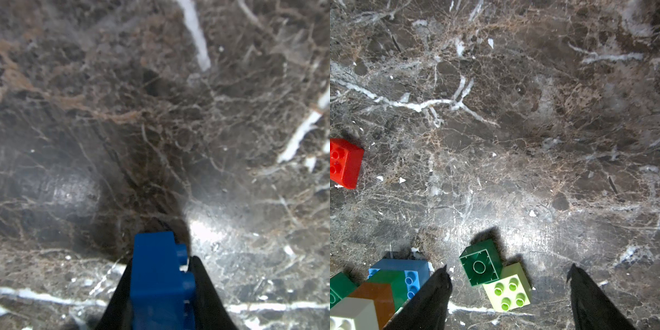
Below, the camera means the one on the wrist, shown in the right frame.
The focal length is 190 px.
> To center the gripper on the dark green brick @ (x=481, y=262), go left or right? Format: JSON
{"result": "left"}
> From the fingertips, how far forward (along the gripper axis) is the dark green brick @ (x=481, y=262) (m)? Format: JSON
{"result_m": 0.062}
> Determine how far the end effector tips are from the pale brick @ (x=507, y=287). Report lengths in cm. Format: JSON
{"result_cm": 10.6}
